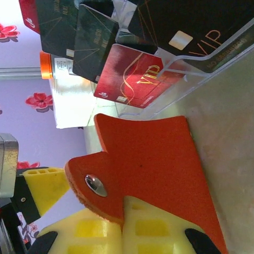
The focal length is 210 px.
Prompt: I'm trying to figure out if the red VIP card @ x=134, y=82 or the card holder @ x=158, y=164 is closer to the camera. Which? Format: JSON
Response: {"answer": "card holder"}

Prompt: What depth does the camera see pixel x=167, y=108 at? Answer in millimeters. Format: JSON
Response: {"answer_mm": 175}

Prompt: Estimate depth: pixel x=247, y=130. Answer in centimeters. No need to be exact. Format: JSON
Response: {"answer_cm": 11}

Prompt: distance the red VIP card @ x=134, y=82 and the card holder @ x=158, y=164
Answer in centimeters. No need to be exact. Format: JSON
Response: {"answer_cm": 7}

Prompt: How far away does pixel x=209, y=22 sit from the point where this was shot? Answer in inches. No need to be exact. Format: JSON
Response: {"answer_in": 4}

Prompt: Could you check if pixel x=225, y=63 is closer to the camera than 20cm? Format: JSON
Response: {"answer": true}

